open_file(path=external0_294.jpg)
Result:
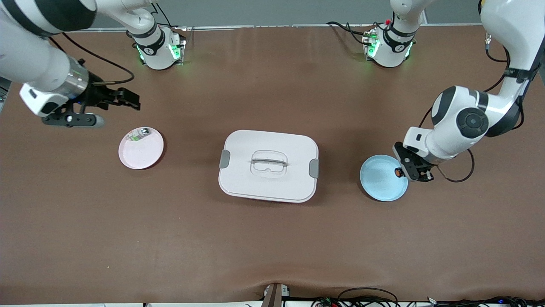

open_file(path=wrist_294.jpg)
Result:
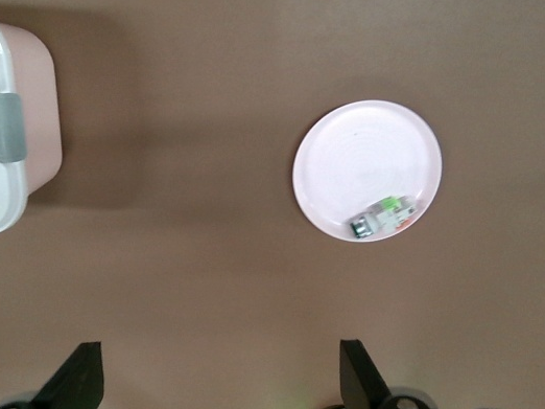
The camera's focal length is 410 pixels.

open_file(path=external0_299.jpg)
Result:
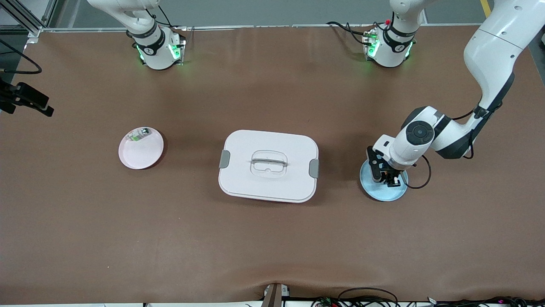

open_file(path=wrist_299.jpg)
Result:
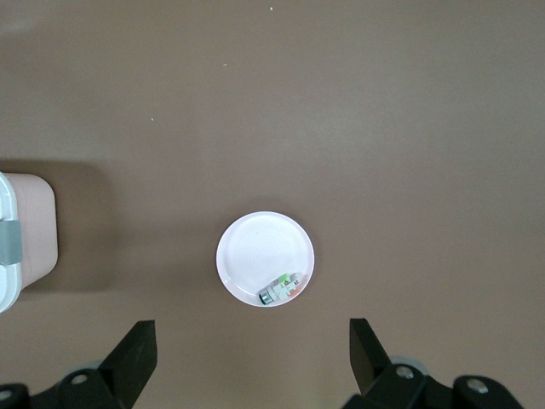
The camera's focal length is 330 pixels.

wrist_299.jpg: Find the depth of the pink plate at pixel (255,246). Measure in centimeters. 63.2
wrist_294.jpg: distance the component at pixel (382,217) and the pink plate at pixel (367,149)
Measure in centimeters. 8.9
